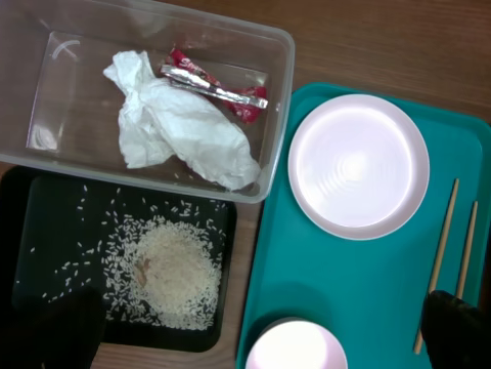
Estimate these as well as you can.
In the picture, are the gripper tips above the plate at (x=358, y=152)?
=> no
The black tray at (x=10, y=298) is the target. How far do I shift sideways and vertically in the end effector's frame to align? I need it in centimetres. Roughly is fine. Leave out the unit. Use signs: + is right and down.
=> (-31, 23)
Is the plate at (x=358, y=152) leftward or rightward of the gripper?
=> right
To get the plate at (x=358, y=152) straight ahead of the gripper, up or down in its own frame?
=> down
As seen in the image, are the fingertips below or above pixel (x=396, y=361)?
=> above
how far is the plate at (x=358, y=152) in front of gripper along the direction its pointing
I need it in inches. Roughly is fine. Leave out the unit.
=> 14
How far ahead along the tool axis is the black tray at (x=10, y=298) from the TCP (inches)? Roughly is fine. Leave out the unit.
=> 9
